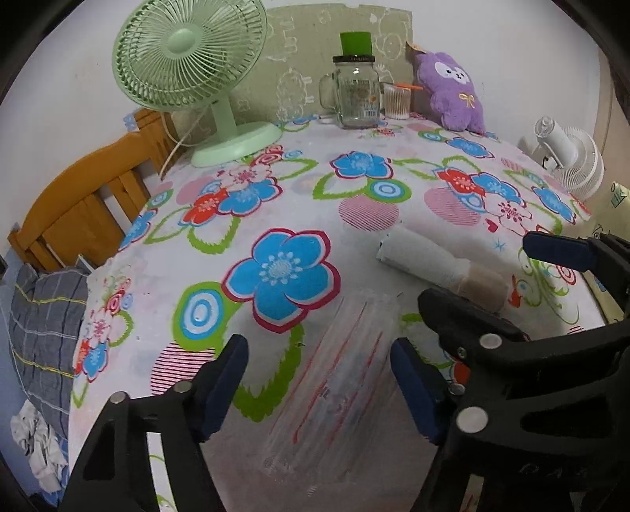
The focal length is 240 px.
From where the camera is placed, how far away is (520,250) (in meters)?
0.159

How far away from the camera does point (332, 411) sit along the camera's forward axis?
0.359 ft

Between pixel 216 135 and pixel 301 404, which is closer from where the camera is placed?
pixel 301 404

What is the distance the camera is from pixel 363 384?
0.384ft

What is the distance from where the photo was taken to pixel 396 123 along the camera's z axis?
0.383 metres

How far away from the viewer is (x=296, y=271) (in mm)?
171

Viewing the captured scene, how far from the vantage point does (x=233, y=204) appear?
24.1cm

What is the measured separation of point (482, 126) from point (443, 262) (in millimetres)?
455

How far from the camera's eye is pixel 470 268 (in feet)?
0.440

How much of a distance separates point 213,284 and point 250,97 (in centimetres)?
44.8

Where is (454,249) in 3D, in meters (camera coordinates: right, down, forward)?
(0.108, -0.021, 0.168)

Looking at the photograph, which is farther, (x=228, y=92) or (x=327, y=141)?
(x=327, y=141)

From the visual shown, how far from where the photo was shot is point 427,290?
0.315ft

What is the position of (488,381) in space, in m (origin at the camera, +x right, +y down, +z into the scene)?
(0.045, 0.028, 0.047)

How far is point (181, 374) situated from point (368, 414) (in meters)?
0.115

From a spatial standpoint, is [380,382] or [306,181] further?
[306,181]

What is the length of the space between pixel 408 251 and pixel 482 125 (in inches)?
18.20

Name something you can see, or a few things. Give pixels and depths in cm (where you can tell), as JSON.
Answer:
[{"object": "rolled cloth", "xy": [437, 266], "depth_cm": 14.1}, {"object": "clear red-striped bag", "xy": [335, 378]}]
